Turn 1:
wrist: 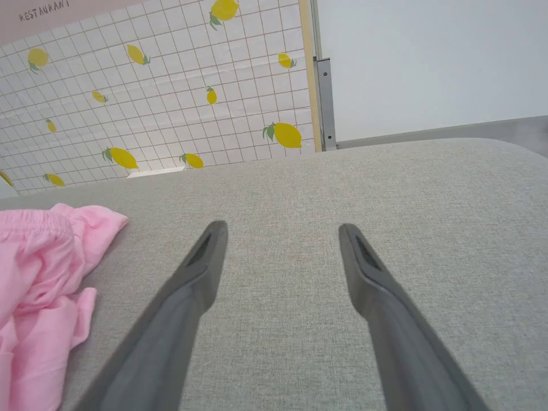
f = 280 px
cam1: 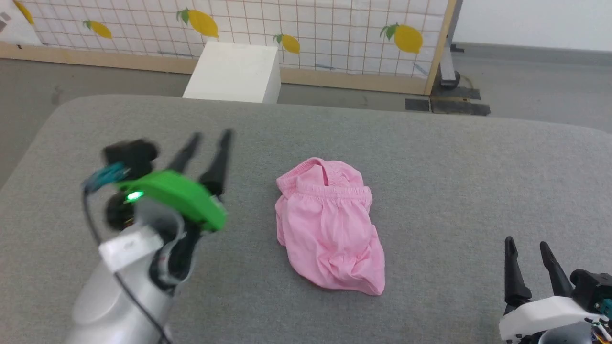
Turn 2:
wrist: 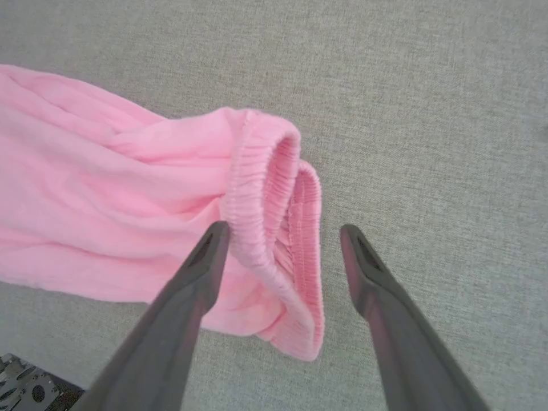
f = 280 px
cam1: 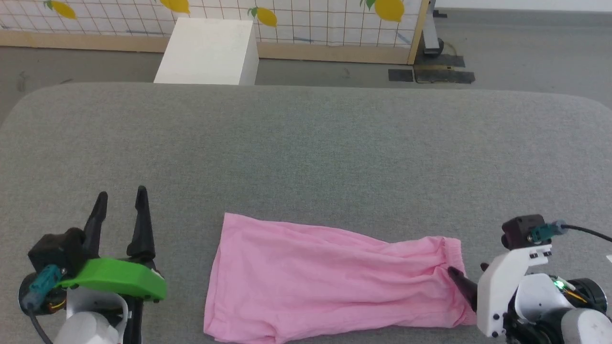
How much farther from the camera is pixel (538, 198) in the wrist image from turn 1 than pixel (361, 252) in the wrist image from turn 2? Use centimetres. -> 15.2 cm
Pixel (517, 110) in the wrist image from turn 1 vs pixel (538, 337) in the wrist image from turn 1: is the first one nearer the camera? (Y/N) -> N
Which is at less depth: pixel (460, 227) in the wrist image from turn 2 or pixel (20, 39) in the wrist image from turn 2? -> pixel (460, 227) in the wrist image from turn 2
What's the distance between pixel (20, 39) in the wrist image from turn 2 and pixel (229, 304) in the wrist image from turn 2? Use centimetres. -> 25.7 cm
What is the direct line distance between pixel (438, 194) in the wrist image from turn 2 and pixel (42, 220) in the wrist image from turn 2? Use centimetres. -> 24.2 cm
